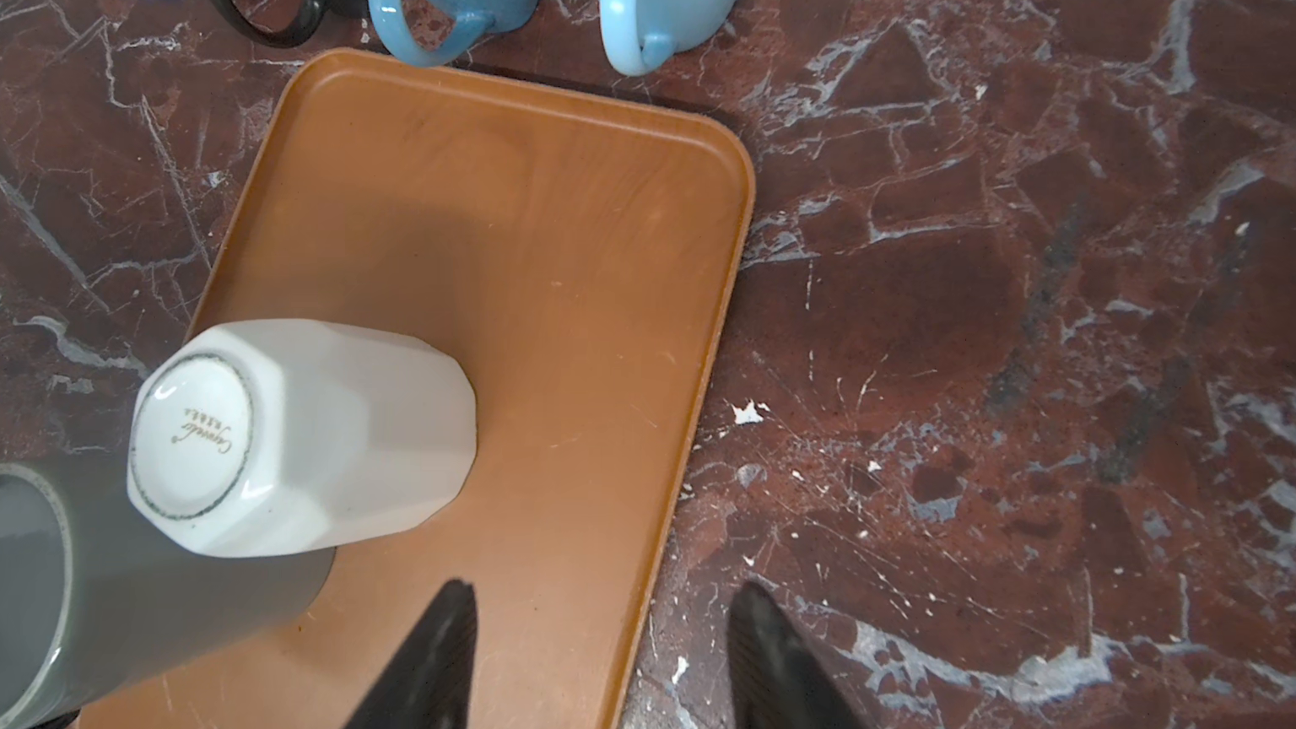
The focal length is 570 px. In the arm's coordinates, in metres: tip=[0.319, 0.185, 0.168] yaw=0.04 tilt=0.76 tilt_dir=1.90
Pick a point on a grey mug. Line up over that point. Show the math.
Grey mug: at (55, 602)
Going straight down, the gripper lands at: (686, 505)
Gap right in the picture ≈ -0.179 m
Gap up in the picture ≈ -0.018 m
Picture right, in the arm's axes = (cos(yaw), sin(yaw)) = (cos(0.04), sin(0.04)) = (0.999, 0.040)
Picture up, in the arm's axes = (-sin(yaw), cos(yaw)) = (-0.040, 0.999)
Move = gap right × picture right + gap up × picture up = -0.179 × (0.999, 0.040) + (-0.018) × (-0.040, 0.999) = (-0.178, -0.025) m
New position = tip + move = (0.319, 0.185) + (-0.178, -0.025) = (0.141, 0.160) m
Length of the move = √((-0.178)² + (-0.025)²) = 0.180 m
Lined up to begin with (within 0.02 m)? 0.180 ≥ 0.02, so no
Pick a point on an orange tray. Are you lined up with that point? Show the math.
Orange tray: at (516, 223)
Going straight down, the gripper lands at: (686, 505)
Gap right in the picture ≈ -0.077 m
Gap up in the picture ≈ 0.124 m
Picture right, in the arm's axes = (cos(yaw), sin(yaw)) = (cos(0.04), sin(0.04)) = (0.999, 0.040)
Picture up, in the arm's axes = (-sin(yaw), cos(yaw)) = (-0.040, 0.999)
Move = gap right × picture right + gap up × picture up = -0.077 × (0.999, 0.040) + 0.124 × (-0.040, 0.999) = (-0.082, 0.121) m
New position = tip + move = (0.319, 0.185) + (-0.082, 0.121) = (0.237, 0.306) m
Length of the move = √((-0.082)² + 0.121²) = 0.146 m
Lined up (within 0.02 m)? 0.146 ≥ 0.02, so no
